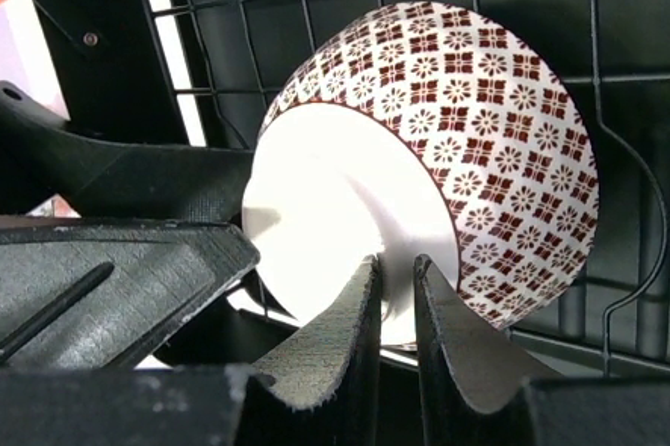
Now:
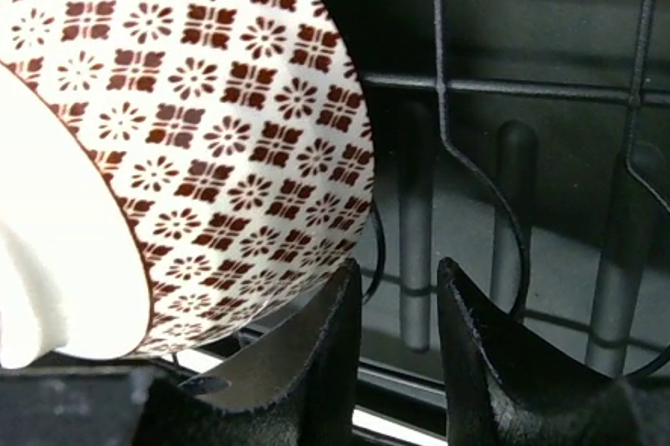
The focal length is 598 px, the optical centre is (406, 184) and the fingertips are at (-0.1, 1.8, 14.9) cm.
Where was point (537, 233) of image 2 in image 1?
out of view
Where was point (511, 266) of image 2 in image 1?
[658, 251]
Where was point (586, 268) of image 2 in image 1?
out of view
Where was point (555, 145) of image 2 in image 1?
out of view
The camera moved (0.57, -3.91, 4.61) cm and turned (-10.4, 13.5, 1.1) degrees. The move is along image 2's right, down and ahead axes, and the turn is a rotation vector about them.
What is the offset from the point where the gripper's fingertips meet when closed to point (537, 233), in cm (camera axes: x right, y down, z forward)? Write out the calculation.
Same point in image 1: out of view, so can't triangulate
Depth ≈ 15.6 cm
Right of the camera = (x - centre x) × depth / focal length = (537 - 406) × 15.6 / 598 = 3.4 cm
Down from the camera = (y - centre y) × depth / focal length = (233 - 184) × 15.6 / 598 = 1.3 cm
Offset = (right, down, depth) - fingertips = (3.4, 1.3, 15.6) - (-0.1, 1.8, 14.9) = (3.5, -0.5, 0.7) cm
If I closed now, would that point be between the fingertips? maybe
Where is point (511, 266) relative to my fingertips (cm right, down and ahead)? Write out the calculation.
Same point in image 1: (658, 251)
Lens distortion: small
Corrected for the turn = (658, 251) rotated by (10.4, -13.5, -1.1) degrees = (504, 138)
Shift in y = 138 - 266 = -128 px
Pixels from centre = 138 - 184 = -46 px
Depth = (focal length × move down - pixels from centre × move ahead) / shift = (598 × (-3.91) - (-46) × 4.61) / (-128) = (-2338.18 - (-212.06)) / (-128) = -2126.12 / (-128) = 16.6 cm
Right of the camera = (x - centre x) × depth / focal length = (511 - 406) × 16.6 / 598 = 2.9 cm
Down from the camera = (y - centre y) × depth / focal length = (266 - 184) × 16.6 / 598 = 2.3 cm
Offset = (right, down, depth) - fingertips = (2.9, 2.3, 16.6) - (-0.1, 1.8, 14.9) = (3.0, 0.5, 1.7) cm
If I closed now, would that point be between the fingertips? maybe
